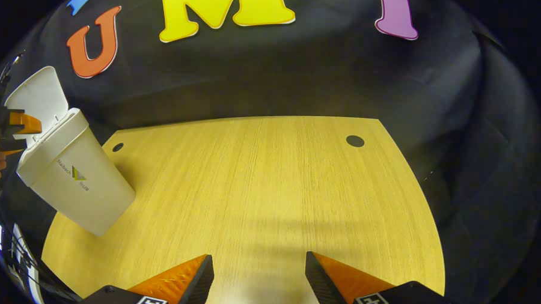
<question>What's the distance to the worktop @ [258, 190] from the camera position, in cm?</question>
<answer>The depth is 38.7cm.</answer>
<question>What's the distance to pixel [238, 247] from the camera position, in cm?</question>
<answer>The depth is 29.3cm.</answer>
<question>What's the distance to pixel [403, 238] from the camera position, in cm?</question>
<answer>The depth is 27.6cm.</answer>
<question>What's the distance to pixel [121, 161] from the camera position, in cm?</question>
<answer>The depth is 48.7cm.</answer>
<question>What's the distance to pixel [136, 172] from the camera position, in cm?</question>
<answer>The depth is 44.5cm.</answer>
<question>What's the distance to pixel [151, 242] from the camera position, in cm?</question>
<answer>The depth is 29.1cm.</answer>
